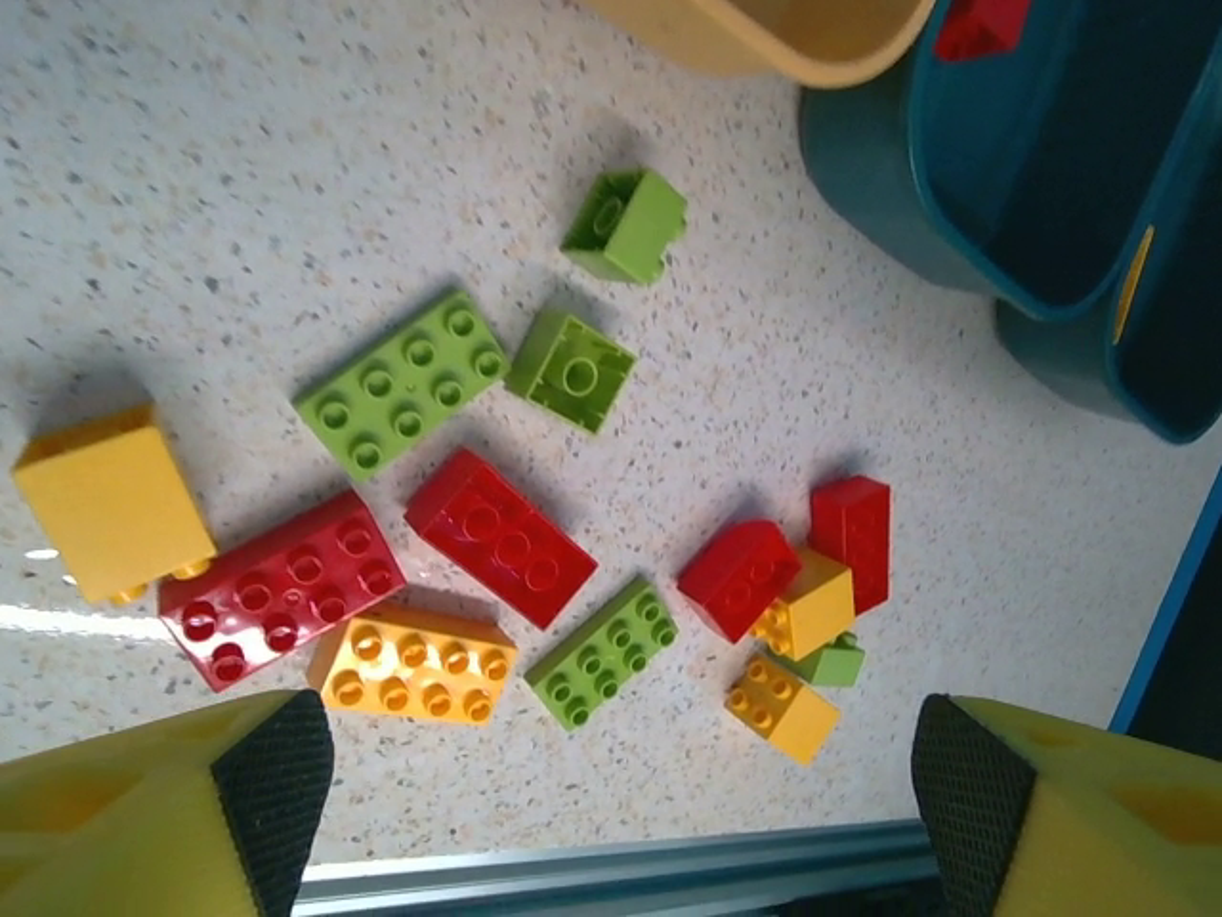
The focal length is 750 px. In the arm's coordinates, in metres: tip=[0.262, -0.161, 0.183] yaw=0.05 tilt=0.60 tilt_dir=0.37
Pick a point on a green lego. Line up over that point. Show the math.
Green lego: pixel (396, 392)
Where the gripper would land: (331, 440)
Error right in the picture ≈ 0.021 m
Error up in the picture ≈ 0.012 m
Picture right, in the arm's axes = (cos(yaw), sin(yaw)) = (cos(0.05), sin(0.05)) = (0.999, 0.050)
Picture up, in the arm's axes = (-sin(yaw), cos(yaw)) = (-0.050, 0.999)
Move = error right * picture right + error up * picture up = 0.021 * (0.999, 0.050) + 0.012 * (-0.050, 0.999) = (0.020, 0.013) m
Target = tip + move = (0.262, -0.161) + (0.020, 0.013) = (0.282, -0.148) m
Length of the move = sqrt(0.020^2 + 0.013^2) = 0.024 m
Lined up before moving (within 0.02 m)? 0.024 >= 0.02, so no
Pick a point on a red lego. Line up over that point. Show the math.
Red lego: pixel (277, 591)
Where the gripper would land: (331, 440)
Error right in the picture ≈ -0.022 m
Error up in the picture ≈ -0.042 m
Picture right, in the arm's axes = (cos(yaw), sin(yaw)) = (cos(0.05), sin(0.05)) = (0.999, 0.050)
Picture up, in the arm's axes = (-sin(yaw), cos(yaw)) = (-0.050, 0.999)
Move = error right * picture right + error up * picture up = -0.022 * (0.999, 0.050) + (-0.042) * (-0.050, 0.999) = (-0.020, -0.043) m
Target = tip + move = (0.262, -0.161) + (-0.020, -0.043) = (0.242, -0.204) m
Length of the move = sqrt((-0.020)^2 + (-0.043)^2) = 0.047 m
Lined up before moving (within 0.02 m)? 0.047 >= 0.02, so no
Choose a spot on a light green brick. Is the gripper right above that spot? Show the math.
Light green brick: pixel (583, 673)
Where the gripper would land: (331, 440)
Error right in the picture ≈ 0.084 m
Error up in the picture ≈ -0.108 m
Picture right, in the arm's axes = (cos(yaw), sin(yaw)) = (cos(0.05), sin(0.05)) = (0.999, 0.050)
Picture up, in the arm's axes = (-sin(yaw), cos(yaw)) = (-0.050, 0.999)
Move = error right * picture right + error up * picture up = 0.084 * (0.999, 0.050) + (-0.108) * (-0.050, 0.999) = (0.089, -0.104) m
Target = tip + move = (0.262, -0.161) + (0.089, -0.104) = (0.351, -0.265) m
Length of the move = sqrt(0.089^2 + (-0.104)^2) = 0.137 m
Lined up (within 0.02 m)? 0.137 >= 0.02, so no
